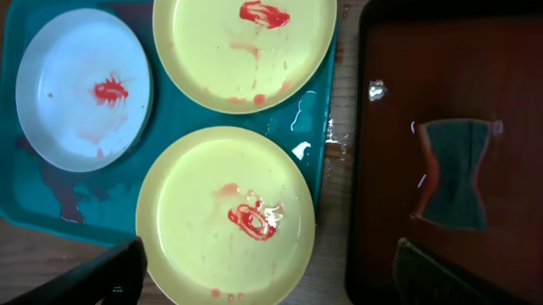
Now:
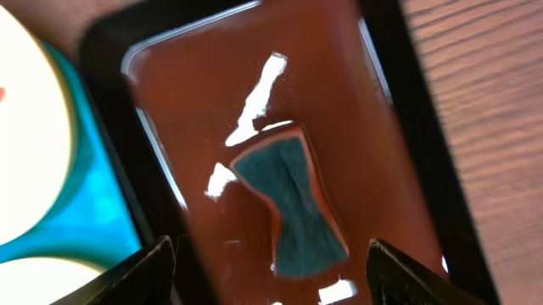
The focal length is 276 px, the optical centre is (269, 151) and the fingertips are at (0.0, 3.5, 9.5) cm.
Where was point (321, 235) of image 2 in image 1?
[473, 202]
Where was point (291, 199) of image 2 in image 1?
[465, 165]
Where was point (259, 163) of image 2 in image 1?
[452, 130]
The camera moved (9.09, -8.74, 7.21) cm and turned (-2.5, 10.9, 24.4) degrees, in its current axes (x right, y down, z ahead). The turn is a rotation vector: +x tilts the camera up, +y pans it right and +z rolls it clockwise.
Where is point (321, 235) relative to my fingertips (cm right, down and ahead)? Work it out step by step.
Match in image 1: (473, 202)
Lens distortion: small
Corrected for the turn = (473, 202) rotated by (2.5, -10.9, -24.4) degrees = (402, 117)
Disparity in y = 117 − 235 = -118 px
Pixels from centre = 117 − 151 = -34 px
Depth = (focal length × move down − pixels from centre × move ahead) / disparity = (276 × (-8.74) − (-34) × 7.21) / (-118) = (-2412.24 − (-245.14)) / (-118) = -2167.1 / (-118) = 18.4 cm
Right of the camera = (x − centre x) × depth / focal length = (321 − 269) × 18.4 / 276 = 3.5 cm
Down from the camera = (y − centre y) × depth / focal length = (235 − 151) × 18.4 / 276 = 5.6 cm
From the fingertips = (right, down, depth) − fingertips = (3.5, 5.6, 18.4) − (0.0, 3.5, 9.5) = (3.5, 2.1, 8.9) cm
Between the fingers? no
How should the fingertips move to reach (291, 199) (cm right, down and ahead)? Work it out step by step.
Match in image 1: (465, 165)
Lens distortion: small
Corrected for the turn = (465, 165) rotated by (2.5, -10.9, -24.4) degrees = (384, 89)
Disparity in y = 89 − 199 = -110 px
Pixels from centre = 89 − 151 = -62 px
Depth = (focal length × move down − pixels from centre × move ahead) / disparity = (276 × (-8.74) − (-62) × 7.21) / (-110) = (-2412.24 − (-447.02)) / (-110) = -1965.22 / (-110) = 17.9 cm
Right of the camera = (x − centre x) × depth / focal length = (291 − 269) × 17.9 / 276 = 1.4 cm
Down from the camera = (y − centre y) × depth / focal length = (199 − 151) × 17.9 / 276 = 3.1 cm
From the fingertips = (right, down, depth) − fingertips = (1.4, 3.1, 17.9) − (0.0, 3.5, 9.5) = (1.4, -0.4, 8.4) cm
Between the fingers? no
